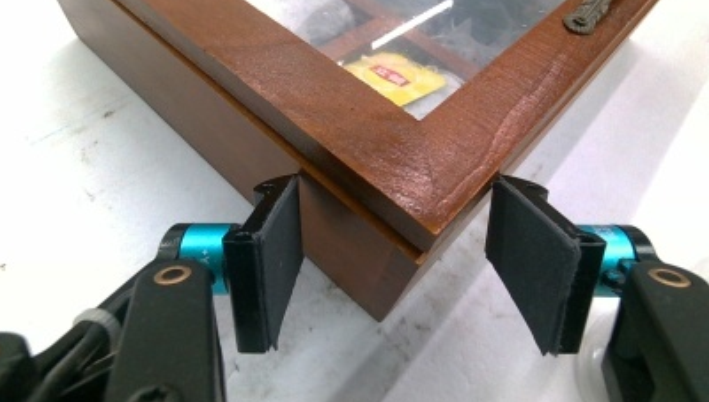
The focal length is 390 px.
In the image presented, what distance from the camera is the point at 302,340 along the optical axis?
12.4cm

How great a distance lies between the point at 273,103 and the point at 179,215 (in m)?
0.079

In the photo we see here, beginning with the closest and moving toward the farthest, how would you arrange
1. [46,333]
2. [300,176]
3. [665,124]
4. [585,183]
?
[300,176]
[46,333]
[585,183]
[665,124]

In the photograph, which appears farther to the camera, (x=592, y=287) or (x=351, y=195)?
(x=351, y=195)

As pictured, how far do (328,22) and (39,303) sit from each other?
13.0 centimetres

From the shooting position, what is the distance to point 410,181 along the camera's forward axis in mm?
88

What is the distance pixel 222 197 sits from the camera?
149 millimetres

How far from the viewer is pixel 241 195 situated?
149 millimetres

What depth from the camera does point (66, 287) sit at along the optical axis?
0.124 metres

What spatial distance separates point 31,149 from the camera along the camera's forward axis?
150mm

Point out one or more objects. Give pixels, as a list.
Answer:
- glass-lidded brown wooden box (376, 139)

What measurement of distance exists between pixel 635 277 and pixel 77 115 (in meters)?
0.196

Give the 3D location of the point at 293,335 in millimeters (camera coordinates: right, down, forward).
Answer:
(-20, 44, 125)

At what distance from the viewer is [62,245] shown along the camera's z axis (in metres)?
0.132

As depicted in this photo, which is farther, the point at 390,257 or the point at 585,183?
the point at 585,183

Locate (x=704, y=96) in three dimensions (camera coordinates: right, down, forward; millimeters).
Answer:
(209, -63, 224)

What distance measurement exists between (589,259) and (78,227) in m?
0.154

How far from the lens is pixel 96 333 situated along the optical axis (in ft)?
0.219
